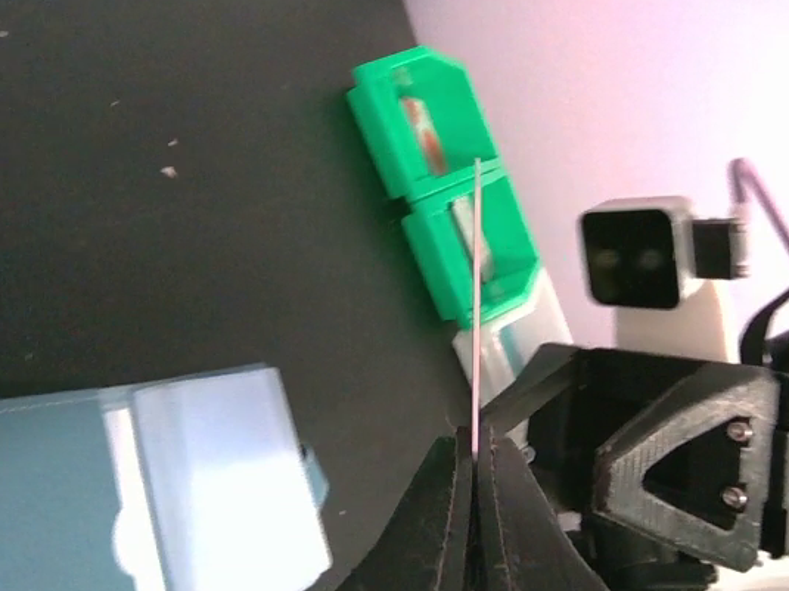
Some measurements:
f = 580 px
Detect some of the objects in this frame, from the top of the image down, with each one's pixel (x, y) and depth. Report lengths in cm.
green plastic bin: [444, 84]; 62.0 cm
green plastic bin: [438, 248]; 49.2 cm

